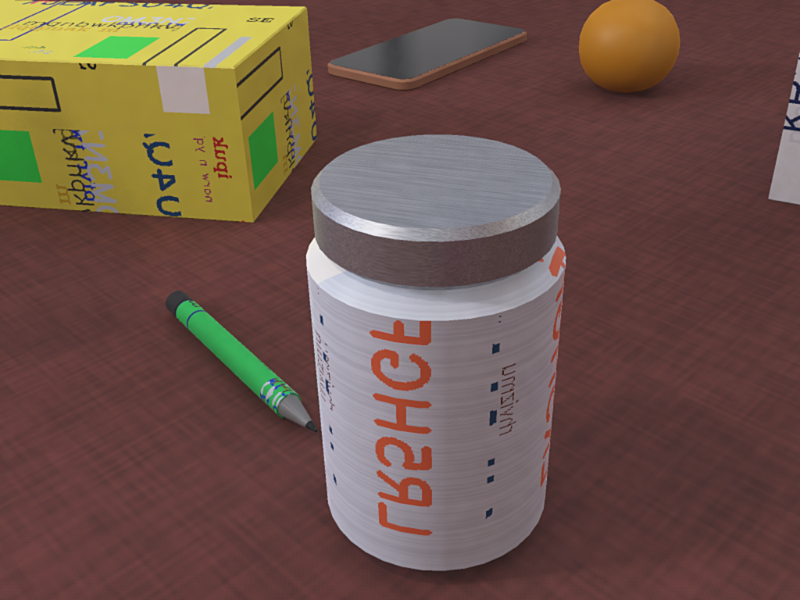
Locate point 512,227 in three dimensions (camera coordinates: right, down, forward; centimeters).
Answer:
(2.4, -1.5, 18.5)

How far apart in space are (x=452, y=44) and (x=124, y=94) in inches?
12.57

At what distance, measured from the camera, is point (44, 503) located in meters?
0.26

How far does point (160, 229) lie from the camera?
419 mm

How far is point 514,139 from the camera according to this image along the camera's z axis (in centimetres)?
50.9

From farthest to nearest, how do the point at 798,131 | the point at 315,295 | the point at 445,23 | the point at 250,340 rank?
1. the point at 445,23
2. the point at 798,131
3. the point at 250,340
4. the point at 315,295

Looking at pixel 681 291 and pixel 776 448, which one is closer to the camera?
pixel 776 448

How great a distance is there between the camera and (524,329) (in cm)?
19.8

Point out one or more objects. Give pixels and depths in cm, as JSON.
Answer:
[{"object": "jar", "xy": [436, 344], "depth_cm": 19.2}, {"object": "phone", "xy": [426, 54], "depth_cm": 63.4}]

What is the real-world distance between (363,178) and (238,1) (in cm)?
69.0

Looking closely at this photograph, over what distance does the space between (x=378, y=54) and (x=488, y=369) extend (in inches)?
18.99

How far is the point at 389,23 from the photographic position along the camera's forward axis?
745mm

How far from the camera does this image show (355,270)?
193 millimetres

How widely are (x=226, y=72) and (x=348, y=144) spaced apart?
0.438 ft

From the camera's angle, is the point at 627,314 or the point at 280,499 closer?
the point at 280,499

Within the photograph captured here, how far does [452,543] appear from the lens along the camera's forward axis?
0.23 meters

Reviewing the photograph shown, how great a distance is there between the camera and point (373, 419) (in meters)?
0.21

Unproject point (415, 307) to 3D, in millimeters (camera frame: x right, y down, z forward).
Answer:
(3, 2, 190)
